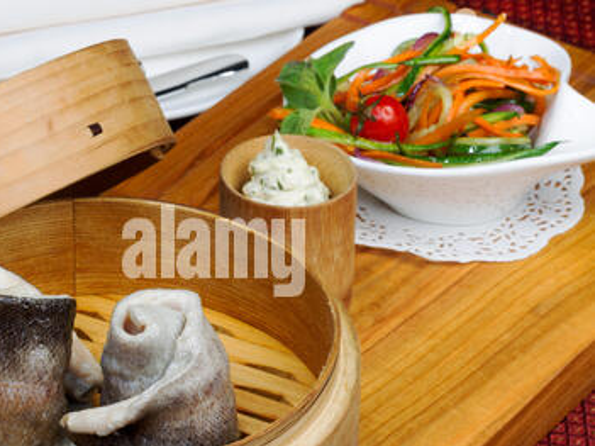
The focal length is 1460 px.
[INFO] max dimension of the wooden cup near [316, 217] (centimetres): 7.1
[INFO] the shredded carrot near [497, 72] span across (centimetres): 0.4
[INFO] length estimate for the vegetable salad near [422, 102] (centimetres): 14.9
